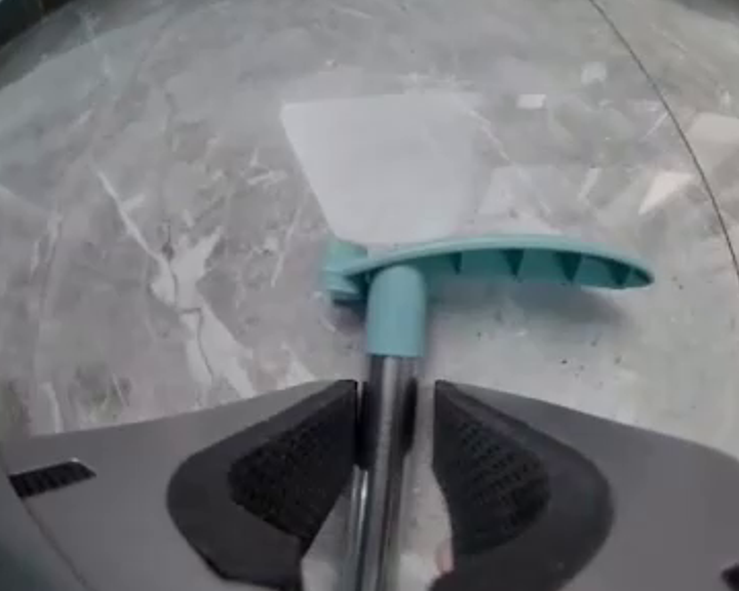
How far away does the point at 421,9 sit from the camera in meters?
0.161

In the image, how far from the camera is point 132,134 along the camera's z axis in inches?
6.26

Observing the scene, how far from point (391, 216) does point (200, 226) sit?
91mm

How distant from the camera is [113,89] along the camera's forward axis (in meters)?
0.180

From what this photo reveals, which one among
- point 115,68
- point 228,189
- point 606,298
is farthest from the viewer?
point 115,68

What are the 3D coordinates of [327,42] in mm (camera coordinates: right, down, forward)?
(-31, -164, 160)

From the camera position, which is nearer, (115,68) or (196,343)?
(196,343)

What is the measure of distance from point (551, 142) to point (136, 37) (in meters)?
0.380

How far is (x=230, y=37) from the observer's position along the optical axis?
174mm

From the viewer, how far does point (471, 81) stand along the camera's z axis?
0.465 feet

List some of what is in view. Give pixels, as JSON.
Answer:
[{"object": "metal handle", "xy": [380, 483]}]

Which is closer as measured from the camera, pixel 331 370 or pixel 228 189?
pixel 331 370

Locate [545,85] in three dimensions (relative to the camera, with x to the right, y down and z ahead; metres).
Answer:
(0.104, -0.119, 0.137)

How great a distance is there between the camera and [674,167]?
11.9cm

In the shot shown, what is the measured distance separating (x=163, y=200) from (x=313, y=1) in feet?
0.646

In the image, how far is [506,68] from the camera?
0.467 feet

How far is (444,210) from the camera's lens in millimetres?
127

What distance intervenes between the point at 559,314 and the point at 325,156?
0.127m
